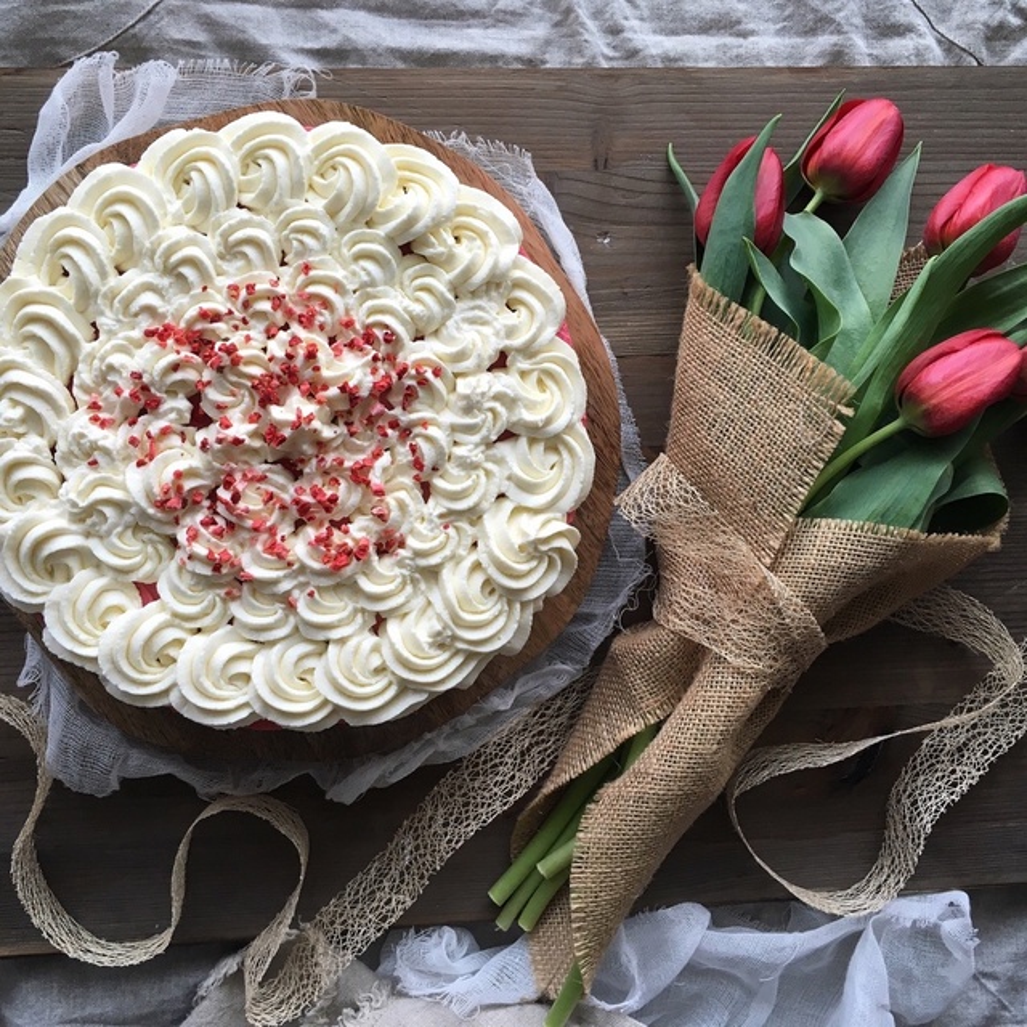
The estimated length of the tulip flower bud at (x=957, y=381) is 5 cm.
The estimated width of the tulip flower bud at (x=957, y=381) is 3 cm.
